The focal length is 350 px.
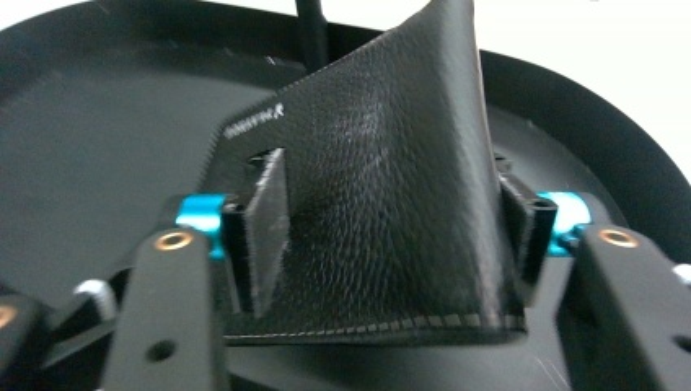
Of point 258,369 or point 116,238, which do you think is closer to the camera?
point 258,369

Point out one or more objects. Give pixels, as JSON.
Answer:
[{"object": "black leather wallet", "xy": [383, 178]}]

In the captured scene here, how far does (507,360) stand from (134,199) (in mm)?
148

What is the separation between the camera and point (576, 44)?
193mm

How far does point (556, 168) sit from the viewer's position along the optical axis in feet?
0.461

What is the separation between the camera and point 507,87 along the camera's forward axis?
0.146m

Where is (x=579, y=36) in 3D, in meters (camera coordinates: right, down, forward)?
(0.132, -0.090, 0.196)

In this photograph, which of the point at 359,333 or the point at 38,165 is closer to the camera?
the point at 359,333

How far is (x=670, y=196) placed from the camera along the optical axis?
112 mm

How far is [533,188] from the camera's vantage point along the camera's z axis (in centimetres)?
13.6

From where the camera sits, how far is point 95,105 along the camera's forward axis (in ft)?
0.542

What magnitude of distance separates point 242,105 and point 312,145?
0.078 meters

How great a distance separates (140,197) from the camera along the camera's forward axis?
0.141 meters

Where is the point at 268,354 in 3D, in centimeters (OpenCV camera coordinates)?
(-2.2, 4.7, 10.4)

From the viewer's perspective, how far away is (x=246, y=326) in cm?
9.3

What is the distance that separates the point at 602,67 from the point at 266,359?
0.209 metres

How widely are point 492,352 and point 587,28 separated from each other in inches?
7.66

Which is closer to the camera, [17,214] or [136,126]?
[17,214]
